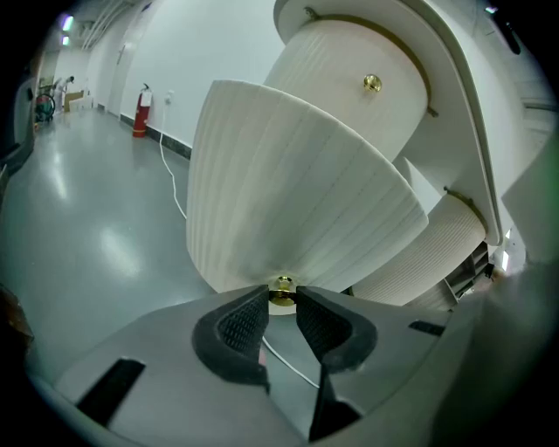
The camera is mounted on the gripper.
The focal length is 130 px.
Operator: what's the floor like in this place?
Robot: it's a smooth, shiny grey floor.
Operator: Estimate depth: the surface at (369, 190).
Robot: 70 millimetres
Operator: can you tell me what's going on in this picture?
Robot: a gripper is closed around a shiny gold knob on a ribbed, cream-colored drawer that's pulled out of a rounded white cabinet, with a long hallway and a red fire extinguisher in the background.
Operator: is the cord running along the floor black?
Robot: no, it's white
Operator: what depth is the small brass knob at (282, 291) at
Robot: 105 millimetres
